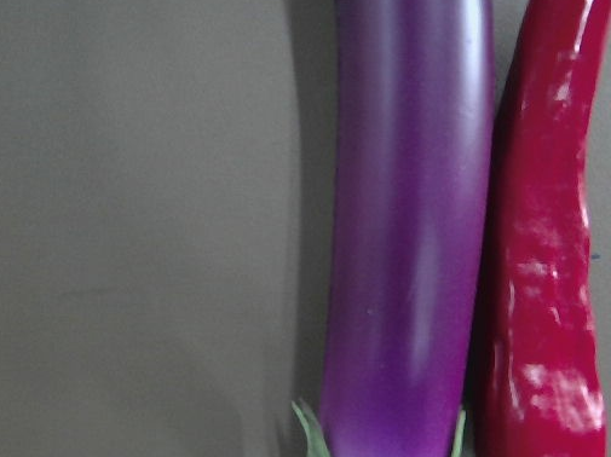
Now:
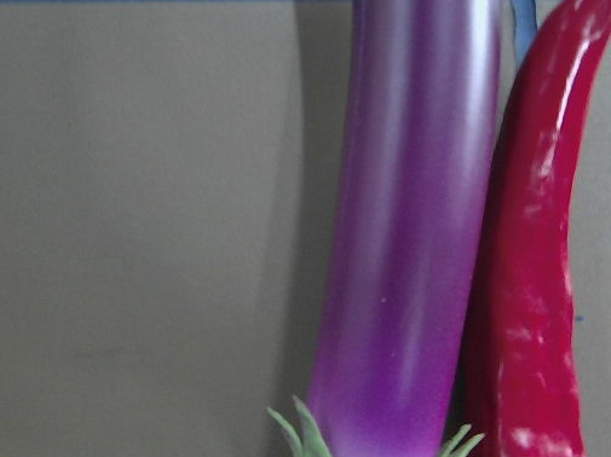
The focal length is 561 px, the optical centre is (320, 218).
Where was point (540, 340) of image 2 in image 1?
[554, 274]
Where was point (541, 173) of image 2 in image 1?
[557, 98]
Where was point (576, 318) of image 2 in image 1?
[592, 255]
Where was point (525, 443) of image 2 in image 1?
[537, 380]
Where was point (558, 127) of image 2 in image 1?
[576, 48]
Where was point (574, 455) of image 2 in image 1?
[589, 392]
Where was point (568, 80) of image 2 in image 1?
out of view
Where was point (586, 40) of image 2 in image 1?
out of view
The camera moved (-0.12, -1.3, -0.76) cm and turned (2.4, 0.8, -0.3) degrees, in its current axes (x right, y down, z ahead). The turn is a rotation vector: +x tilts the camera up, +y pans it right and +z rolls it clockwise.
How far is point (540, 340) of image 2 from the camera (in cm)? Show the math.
Same point in image 1: (554, 274)
Lens distortion: small
Corrected for the turn = (554, 274) rotated by (-2.4, -0.8, 0.3) degrees = (546, 299)
Shift in y = 299 − 340 = -41 px
Pixels from centre = 299 − 218 = 81 px
Depth = (focal length × move down − pixels from centre × move ahead) ÷ shift = (561 × (-1.3) − 81 × (-0.76)) ÷ (-41) = (-729.3 − (-61.56)) ÷ (-41) = -667.74 ÷ (-41) = 16.3 cm
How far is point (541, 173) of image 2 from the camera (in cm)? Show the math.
Same point in image 1: (557, 98)
Lens distortion: small
Corrected for the turn = (557, 98) rotated by (-2.4, -0.8, 0.3) degrees = (547, 124)
Shift in y = 124 − 173 = -49 px
Pixels from centre = 124 − 218 = -94 px
Depth = (focal length × move down − pixels from centre × move ahead) ÷ shift = (561 × (-1.3) − (-94) × (-0.76)) ÷ (-49) = (-729.3 − 71.44) ÷ (-49) = -800.74 ÷ (-49) = 16.3 cm
